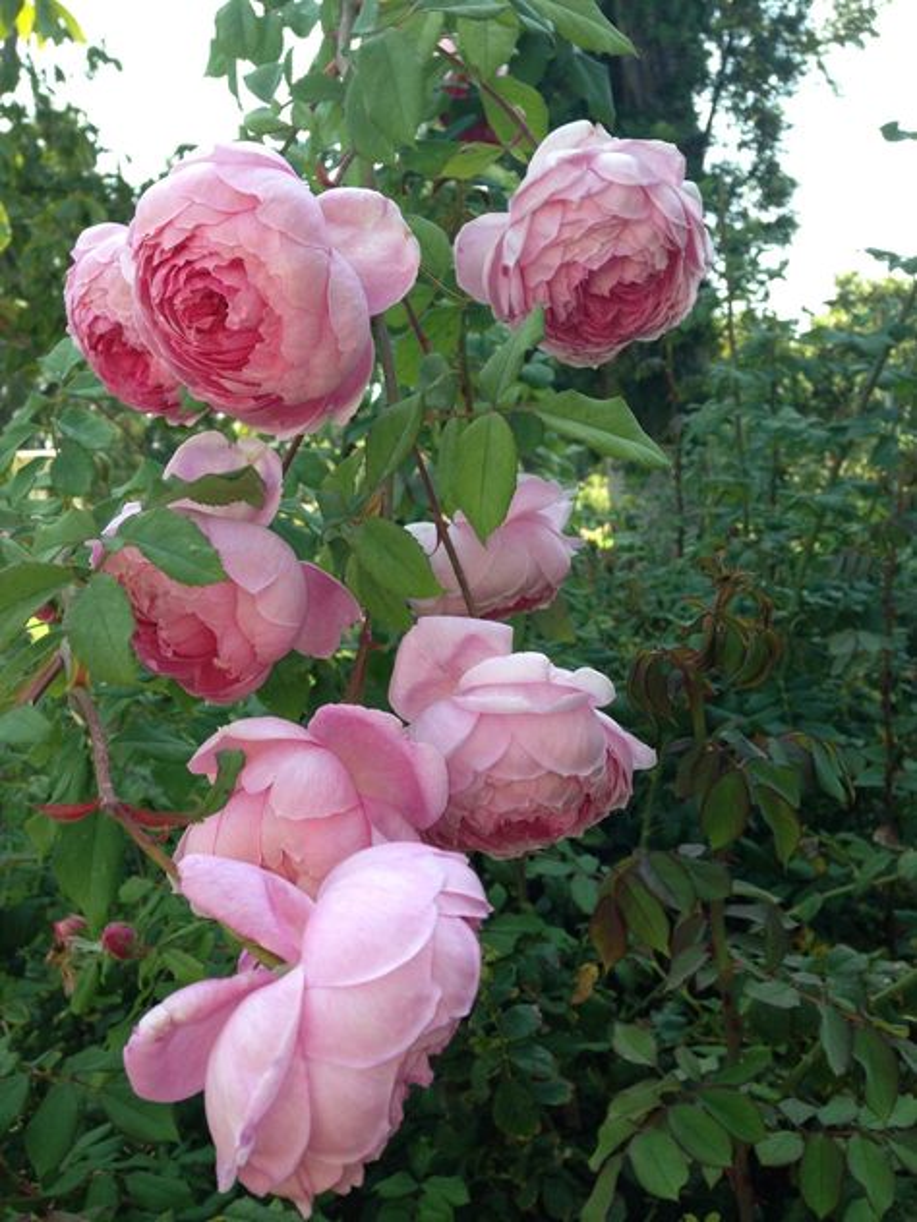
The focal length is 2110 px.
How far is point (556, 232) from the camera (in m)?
0.727
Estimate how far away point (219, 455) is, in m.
0.676
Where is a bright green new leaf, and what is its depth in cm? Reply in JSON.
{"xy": [486, 472], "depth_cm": 70.5}
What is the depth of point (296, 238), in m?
0.627
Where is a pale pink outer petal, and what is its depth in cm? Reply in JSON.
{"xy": [256, 1079], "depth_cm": 53.9}
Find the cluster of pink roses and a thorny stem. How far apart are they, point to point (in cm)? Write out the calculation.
Cluster of pink roses: at (461, 681), depth: about 66.4 cm
Thorny stem: at (420, 465), depth: about 72.3 cm
Offset across the image: about 7.4 cm
Depth offset = 72.3 - 66.4 = 5.9 cm
Total distance = sqrt(offset across the image^2 + depth offset^2) = sqrt(7.4^2 + 5.9^2) = 9.5 cm
